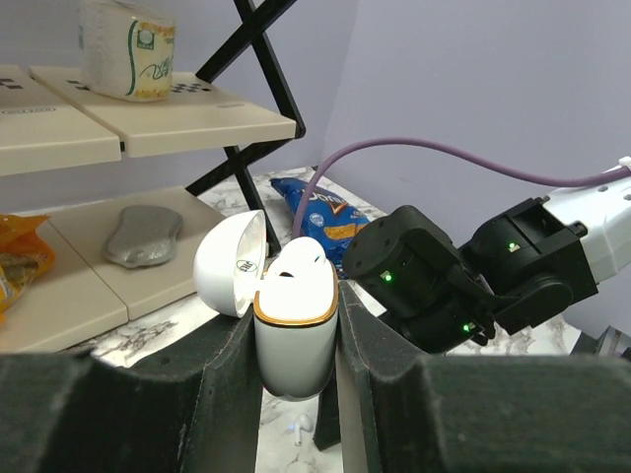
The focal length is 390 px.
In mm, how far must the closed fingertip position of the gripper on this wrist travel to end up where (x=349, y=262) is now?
149

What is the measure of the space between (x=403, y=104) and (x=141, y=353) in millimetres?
714

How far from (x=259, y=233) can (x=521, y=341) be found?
607 millimetres

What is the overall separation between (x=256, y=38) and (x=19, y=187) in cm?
41.3

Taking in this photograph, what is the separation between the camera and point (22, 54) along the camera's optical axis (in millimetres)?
496

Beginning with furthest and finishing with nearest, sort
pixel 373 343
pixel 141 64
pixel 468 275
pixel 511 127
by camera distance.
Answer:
1. pixel 511 127
2. pixel 141 64
3. pixel 468 275
4. pixel 373 343

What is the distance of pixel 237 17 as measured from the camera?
0.669 m

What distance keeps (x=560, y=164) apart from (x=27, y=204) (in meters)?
0.880

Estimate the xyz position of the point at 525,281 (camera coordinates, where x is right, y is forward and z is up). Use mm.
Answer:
(147, 272, -28)

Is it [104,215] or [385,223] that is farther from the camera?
[104,215]

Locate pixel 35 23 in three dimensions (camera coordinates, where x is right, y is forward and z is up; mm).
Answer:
(-362, 491, 280)

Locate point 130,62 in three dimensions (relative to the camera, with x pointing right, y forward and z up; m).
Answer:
(-0.211, 0.430, 0.201)

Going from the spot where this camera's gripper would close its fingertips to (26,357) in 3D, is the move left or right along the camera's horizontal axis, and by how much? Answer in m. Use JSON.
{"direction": "left", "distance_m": 0.020}

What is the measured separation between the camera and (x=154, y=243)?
0.532 meters

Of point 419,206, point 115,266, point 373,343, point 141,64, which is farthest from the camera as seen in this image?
point 419,206

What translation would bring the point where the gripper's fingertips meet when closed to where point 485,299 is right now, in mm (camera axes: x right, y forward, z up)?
(127, 127, -23)

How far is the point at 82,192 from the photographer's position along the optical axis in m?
0.630

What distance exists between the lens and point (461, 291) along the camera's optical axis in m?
0.289

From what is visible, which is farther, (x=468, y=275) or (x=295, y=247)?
(x=468, y=275)

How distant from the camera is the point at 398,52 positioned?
828 millimetres

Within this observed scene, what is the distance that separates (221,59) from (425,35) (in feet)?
1.448

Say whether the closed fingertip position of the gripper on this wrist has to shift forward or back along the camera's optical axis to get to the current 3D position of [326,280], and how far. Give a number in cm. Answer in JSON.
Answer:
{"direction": "back", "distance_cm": 3.8}

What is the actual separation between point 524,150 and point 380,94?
1.119 feet

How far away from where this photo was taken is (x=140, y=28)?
41.6 cm

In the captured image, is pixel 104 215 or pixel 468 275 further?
pixel 104 215

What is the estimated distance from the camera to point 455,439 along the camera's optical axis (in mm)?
30

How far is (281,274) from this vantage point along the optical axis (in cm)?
11.4
